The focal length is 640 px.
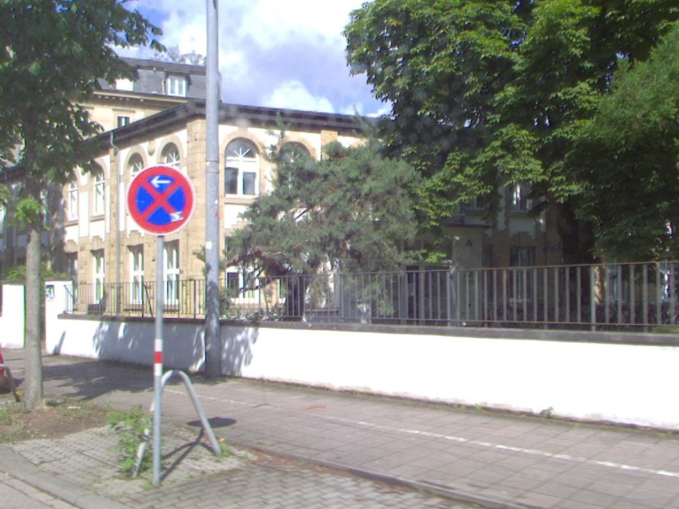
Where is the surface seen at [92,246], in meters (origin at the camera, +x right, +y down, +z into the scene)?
(-10.77, -0.32, 27.66)

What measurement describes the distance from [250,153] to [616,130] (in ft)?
53.1

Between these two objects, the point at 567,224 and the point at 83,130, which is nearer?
the point at 83,130

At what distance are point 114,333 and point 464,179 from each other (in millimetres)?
9565

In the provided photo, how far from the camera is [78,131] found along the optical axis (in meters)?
7.82

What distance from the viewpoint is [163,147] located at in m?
24.3

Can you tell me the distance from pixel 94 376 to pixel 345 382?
16.7 ft

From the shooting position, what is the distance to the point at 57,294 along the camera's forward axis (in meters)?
16.2

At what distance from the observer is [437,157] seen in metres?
20.6

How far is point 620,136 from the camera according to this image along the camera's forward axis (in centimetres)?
1286

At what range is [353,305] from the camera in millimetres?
22139

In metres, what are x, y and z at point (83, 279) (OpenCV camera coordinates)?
(-11.34, 1.06, 28.04)

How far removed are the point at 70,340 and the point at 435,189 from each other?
10.1 m

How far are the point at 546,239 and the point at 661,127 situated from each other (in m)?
13.4

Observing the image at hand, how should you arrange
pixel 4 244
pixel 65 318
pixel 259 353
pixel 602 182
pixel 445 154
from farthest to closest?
pixel 4 244 → pixel 445 154 → pixel 65 318 → pixel 602 182 → pixel 259 353

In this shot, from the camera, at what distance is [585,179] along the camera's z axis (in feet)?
58.9

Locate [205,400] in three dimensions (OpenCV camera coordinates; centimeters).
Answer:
(-190, 198, 891)

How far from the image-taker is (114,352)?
14268 mm

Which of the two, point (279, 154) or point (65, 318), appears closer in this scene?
point (65, 318)

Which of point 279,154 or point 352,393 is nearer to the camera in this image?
point 352,393

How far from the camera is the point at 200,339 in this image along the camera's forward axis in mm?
12128

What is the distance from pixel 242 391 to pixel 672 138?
10660mm

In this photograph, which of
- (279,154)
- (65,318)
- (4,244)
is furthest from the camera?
(4,244)
